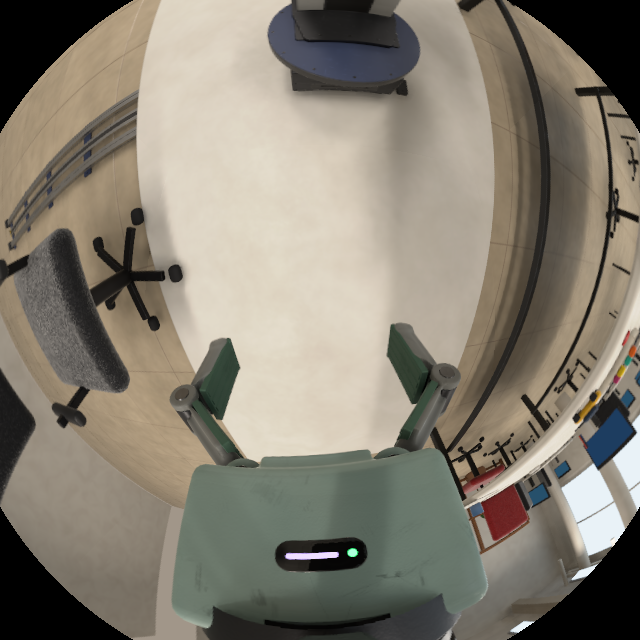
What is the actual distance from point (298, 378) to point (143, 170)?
114.2 cm

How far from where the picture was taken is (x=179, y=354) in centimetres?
99.0

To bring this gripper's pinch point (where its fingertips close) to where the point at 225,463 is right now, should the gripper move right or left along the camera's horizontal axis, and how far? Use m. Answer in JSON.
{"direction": "left", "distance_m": 0.030}

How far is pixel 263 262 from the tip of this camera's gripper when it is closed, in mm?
688

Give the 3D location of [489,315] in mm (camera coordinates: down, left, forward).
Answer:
(-25, -945, 996)

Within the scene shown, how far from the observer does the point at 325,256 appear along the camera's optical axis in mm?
763

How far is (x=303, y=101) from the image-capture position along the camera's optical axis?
47.7cm

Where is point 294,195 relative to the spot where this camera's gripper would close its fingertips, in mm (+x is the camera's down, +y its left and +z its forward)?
(-424, 78, 514)

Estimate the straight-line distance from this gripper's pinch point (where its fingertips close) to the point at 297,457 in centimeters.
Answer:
8.3

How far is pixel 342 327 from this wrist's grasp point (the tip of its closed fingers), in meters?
0.785

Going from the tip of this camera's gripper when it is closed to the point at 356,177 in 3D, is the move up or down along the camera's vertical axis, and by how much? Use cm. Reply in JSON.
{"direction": "up", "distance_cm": 48.7}

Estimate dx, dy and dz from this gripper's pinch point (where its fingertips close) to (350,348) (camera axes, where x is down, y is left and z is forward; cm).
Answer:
(10.9, -13.9, 83.6)

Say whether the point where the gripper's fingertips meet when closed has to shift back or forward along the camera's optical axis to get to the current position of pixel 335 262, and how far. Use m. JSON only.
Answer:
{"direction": "forward", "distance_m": 0.641}

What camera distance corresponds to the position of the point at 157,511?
2897 mm

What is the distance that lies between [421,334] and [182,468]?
2.708 m

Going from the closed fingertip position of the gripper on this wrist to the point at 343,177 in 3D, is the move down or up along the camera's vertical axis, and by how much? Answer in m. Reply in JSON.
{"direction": "up", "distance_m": 0.484}

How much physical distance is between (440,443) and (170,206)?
84.43 inches

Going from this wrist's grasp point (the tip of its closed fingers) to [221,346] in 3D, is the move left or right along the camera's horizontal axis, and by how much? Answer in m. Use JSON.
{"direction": "left", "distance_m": 0.051}

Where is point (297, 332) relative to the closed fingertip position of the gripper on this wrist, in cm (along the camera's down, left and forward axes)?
(3.5, 8.7, 77.7)

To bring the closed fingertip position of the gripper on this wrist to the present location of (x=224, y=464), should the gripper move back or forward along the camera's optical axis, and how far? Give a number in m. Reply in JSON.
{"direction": "back", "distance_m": 0.070}
